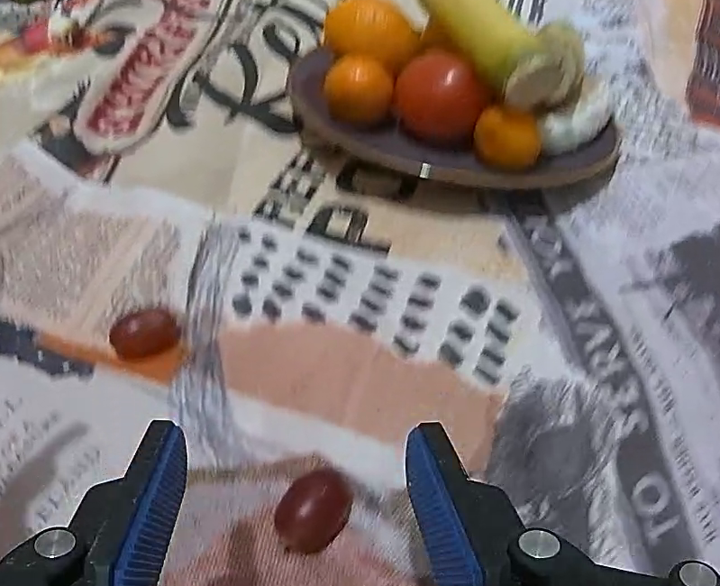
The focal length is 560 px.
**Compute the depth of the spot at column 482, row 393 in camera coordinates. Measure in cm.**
The range from the camera to the spot at column 482, row 393 is 20.2cm.

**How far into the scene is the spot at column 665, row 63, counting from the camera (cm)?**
The spot at column 665, row 63 lies at roughly 34.6cm from the camera.

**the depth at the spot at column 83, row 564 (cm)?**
The camera's distance to the spot at column 83, row 564 comes out to 6.6cm.

